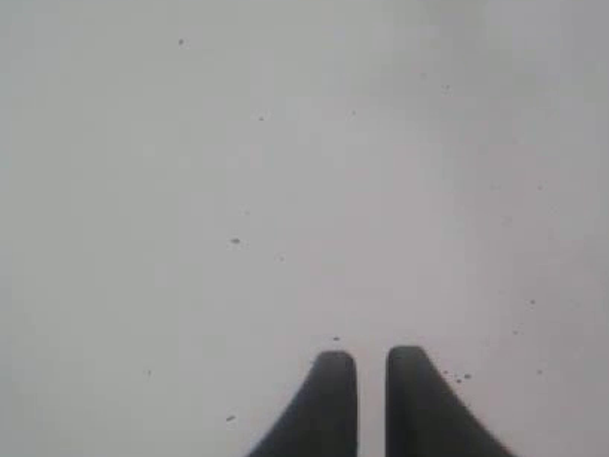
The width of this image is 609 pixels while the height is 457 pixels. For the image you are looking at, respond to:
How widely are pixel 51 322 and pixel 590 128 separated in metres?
0.48

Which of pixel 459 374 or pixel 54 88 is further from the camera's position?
pixel 459 374

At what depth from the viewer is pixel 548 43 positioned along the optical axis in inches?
23.77

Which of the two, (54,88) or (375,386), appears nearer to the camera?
(54,88)

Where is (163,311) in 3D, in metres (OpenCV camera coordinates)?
(-0.117, 0.070, 0.625)

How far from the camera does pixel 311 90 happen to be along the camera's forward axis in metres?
0.59

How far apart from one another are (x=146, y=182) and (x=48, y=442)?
9.38 inches

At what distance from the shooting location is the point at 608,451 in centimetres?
70.5

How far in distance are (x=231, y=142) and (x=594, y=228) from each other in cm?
33.1

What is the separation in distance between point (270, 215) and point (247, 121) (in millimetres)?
79

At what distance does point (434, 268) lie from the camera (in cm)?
63.9

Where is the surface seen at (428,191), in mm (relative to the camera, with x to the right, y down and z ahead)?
(106, -32, 623)

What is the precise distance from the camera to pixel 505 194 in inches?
24.78

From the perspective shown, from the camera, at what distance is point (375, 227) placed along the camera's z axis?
626 millimetres

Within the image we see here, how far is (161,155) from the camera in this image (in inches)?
23.41

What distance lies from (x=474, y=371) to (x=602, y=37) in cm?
31.4

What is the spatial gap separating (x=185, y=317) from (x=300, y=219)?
0.13 m

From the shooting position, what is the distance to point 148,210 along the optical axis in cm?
60.4

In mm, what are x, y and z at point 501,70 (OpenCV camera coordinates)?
(165, -133, 605)

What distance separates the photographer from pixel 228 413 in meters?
0.65
